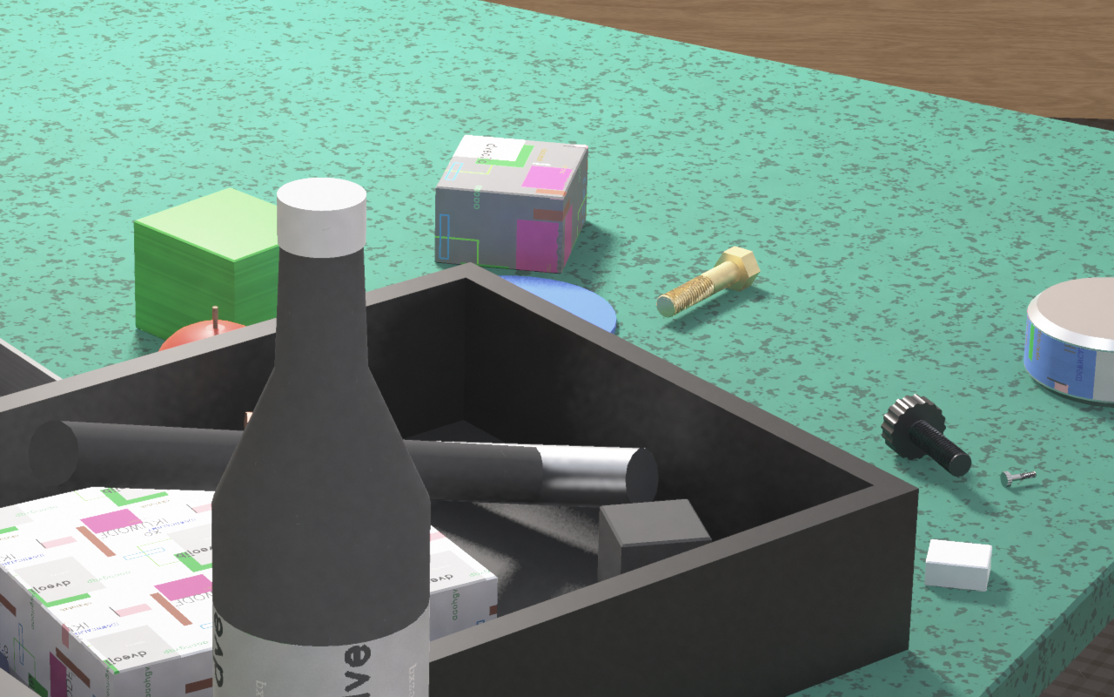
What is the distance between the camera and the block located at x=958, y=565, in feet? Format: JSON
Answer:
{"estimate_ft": 5.9}
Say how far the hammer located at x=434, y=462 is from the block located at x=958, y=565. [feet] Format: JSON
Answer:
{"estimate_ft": 0.8}
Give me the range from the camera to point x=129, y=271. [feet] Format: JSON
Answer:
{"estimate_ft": 7.0}
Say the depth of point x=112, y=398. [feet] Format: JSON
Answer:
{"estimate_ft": 6.0}
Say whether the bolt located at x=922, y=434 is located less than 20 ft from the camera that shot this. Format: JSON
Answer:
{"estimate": true}
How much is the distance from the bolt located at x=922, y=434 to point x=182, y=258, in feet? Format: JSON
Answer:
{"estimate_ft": 1.2}
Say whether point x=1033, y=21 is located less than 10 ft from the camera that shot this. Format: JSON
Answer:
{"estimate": false}
